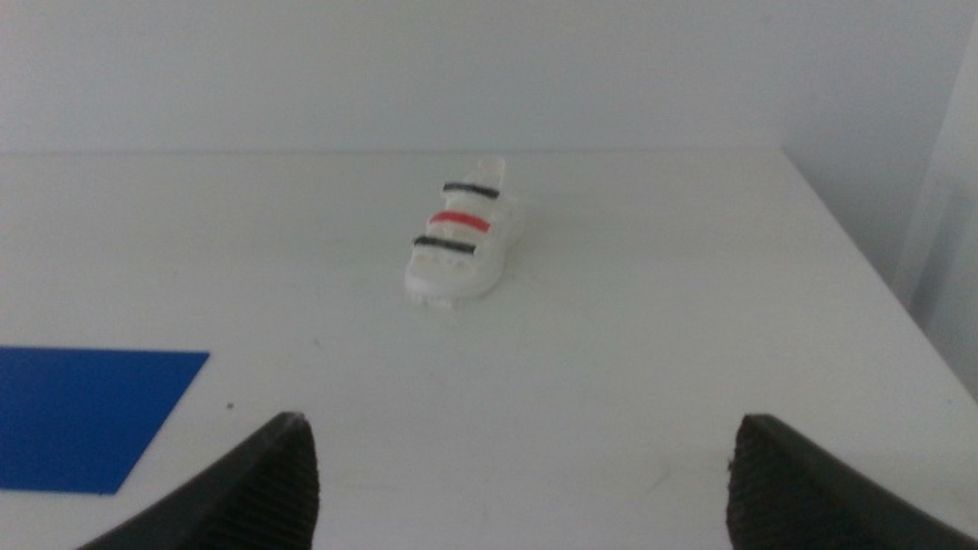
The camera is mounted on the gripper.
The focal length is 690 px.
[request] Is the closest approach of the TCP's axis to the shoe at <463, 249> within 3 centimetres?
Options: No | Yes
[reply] No
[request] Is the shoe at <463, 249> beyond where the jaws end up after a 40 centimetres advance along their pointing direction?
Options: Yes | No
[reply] No
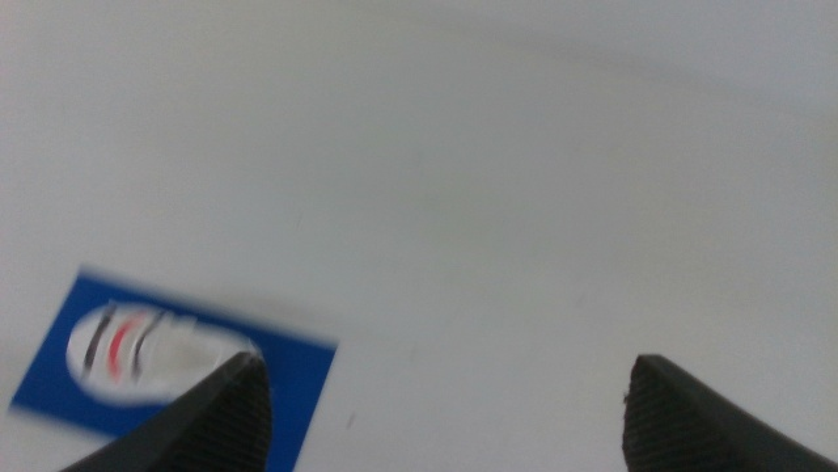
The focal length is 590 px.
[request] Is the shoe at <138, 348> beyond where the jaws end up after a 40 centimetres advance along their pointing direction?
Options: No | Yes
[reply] No
